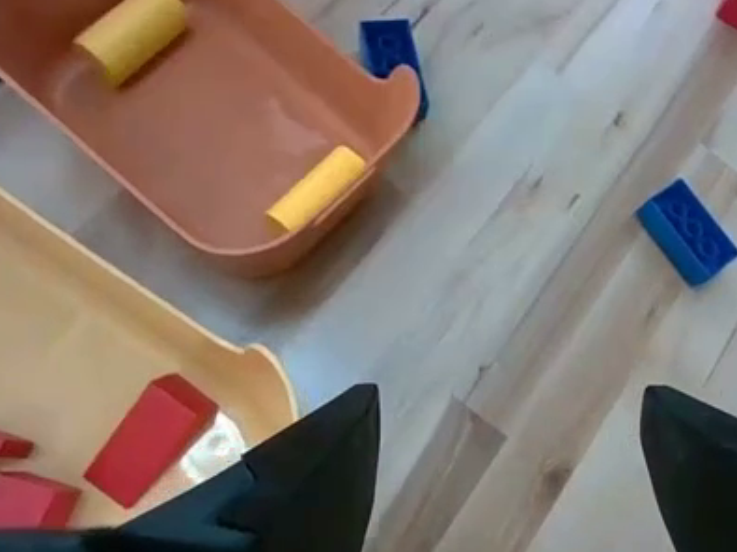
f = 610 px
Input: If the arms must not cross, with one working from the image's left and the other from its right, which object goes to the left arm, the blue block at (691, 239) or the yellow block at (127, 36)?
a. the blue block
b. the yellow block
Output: b
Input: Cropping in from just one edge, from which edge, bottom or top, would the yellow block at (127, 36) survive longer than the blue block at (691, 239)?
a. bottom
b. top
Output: a
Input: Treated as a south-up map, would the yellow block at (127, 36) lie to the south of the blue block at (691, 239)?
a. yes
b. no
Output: a
